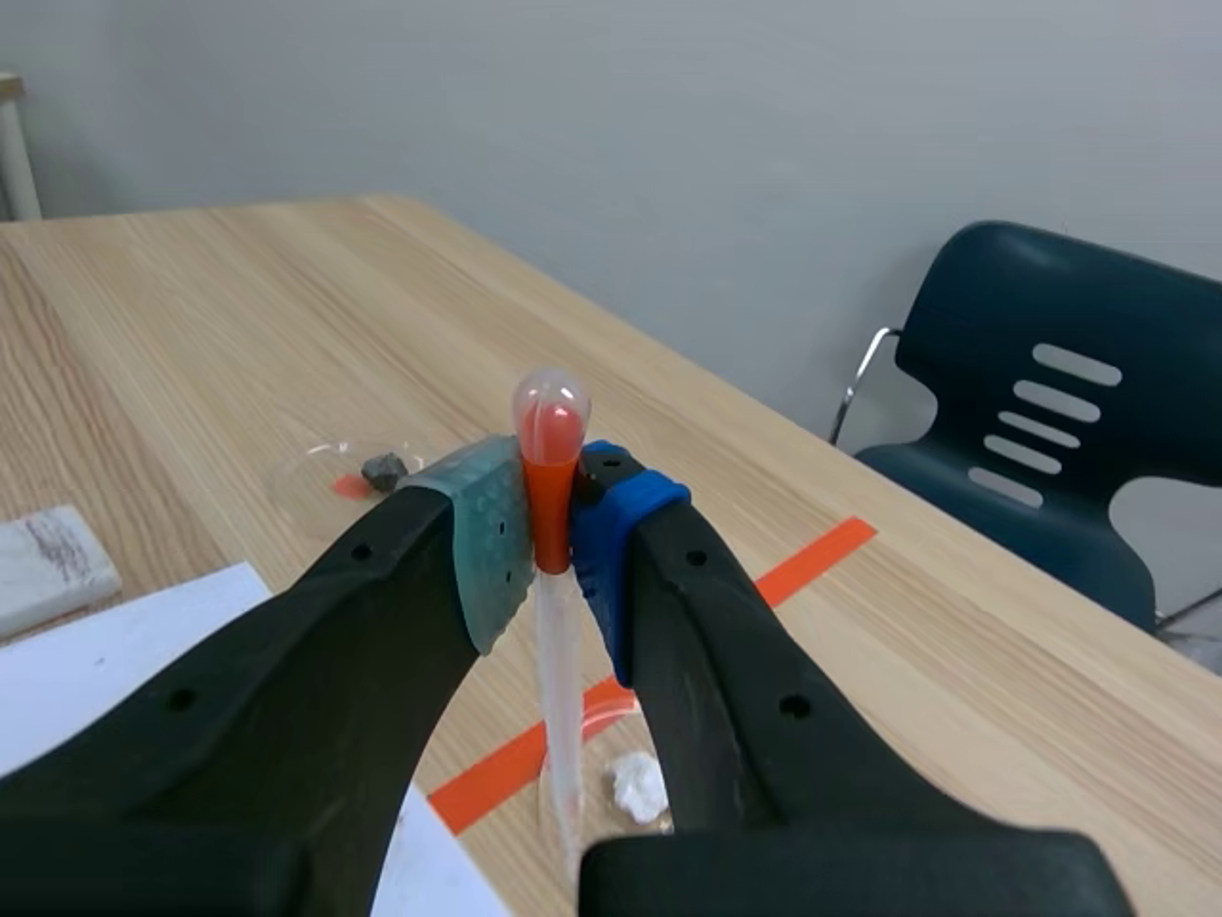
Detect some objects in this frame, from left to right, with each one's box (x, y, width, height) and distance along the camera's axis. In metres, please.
- white eraser block: [0, 506, 120, 132]; 0.336 m
- white paper sheet: [0, 564, 508, 353]; 0.303 m
- clear petri dish: [267, 439, 168, 102]; 0.430 m
- small red piece: [330, 474, 42, 27]; 0.436 m
- dark gray stone: [361, 453, 50, 40]; 0.423 m
- orange tape strip: [428, 518, 446, 315]; 0.295 m
- clear petri dish: [537, 697, 135, 195]; 0.332 m
- white crumpled piece: [607, 751, 61, 74]; 0.301 m
- dark green chair: [832, 222, 390, 408]; 0.982 m

